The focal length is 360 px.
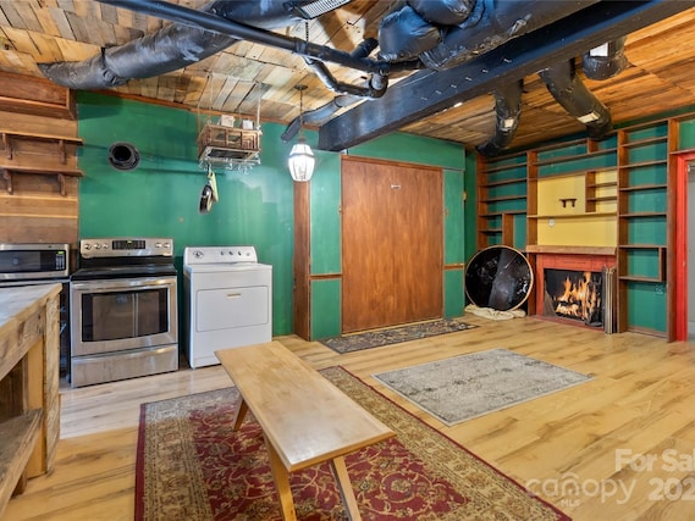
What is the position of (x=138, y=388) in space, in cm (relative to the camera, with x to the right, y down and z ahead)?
(-165, 102, 289)

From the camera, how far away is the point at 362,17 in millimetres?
2185

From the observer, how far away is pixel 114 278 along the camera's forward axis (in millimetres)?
3019

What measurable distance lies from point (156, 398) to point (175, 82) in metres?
2.64

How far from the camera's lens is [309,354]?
3691mm

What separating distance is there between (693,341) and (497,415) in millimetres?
3457

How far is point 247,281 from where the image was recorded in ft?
11.4

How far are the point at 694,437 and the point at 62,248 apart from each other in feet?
15.3

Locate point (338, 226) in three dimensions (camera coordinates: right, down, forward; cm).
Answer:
(-10, -41, 433)

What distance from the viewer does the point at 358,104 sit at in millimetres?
3550

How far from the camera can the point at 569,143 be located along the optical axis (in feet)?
16.1

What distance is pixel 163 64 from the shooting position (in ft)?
7.50

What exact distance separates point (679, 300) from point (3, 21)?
256 inches

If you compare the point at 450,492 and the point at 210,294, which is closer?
the point at 450,492

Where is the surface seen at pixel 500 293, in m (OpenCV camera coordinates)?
(2.39, 0.52, 5.66)

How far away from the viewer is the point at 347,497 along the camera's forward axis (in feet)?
4.59

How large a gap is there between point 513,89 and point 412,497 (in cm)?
318

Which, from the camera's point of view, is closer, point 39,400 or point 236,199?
point 39,400

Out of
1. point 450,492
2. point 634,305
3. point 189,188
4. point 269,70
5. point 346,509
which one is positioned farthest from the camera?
point 634,305

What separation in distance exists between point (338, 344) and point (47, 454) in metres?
2.60

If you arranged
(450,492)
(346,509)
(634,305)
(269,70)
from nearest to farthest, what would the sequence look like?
(346,509) < (450,492) < (269,70) < (634,305)

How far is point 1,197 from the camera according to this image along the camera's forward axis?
313cm
